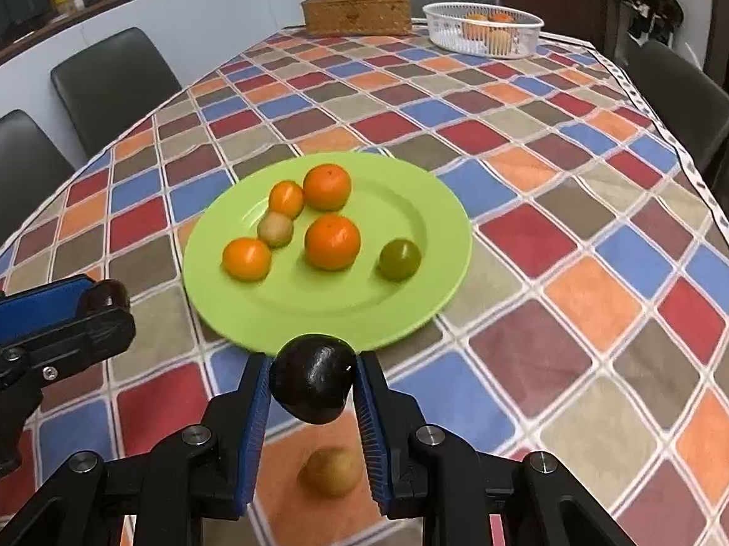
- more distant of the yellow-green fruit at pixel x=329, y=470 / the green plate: the green plate
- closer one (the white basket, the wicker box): the white basket
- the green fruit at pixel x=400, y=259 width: 28 millimeters
